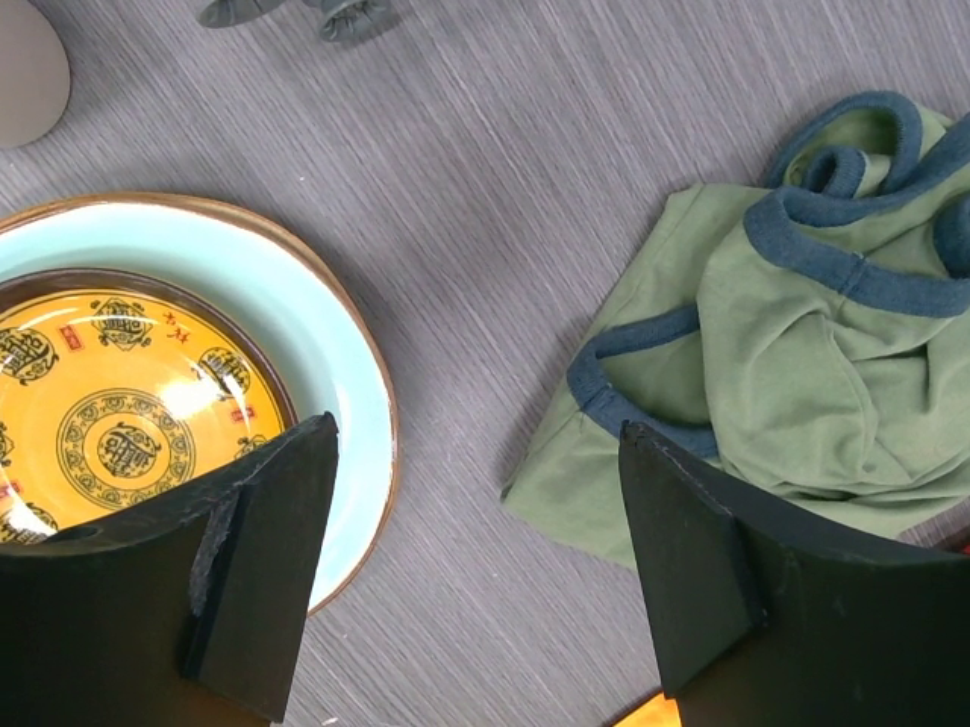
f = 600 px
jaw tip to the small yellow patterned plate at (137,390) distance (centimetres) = 16.9
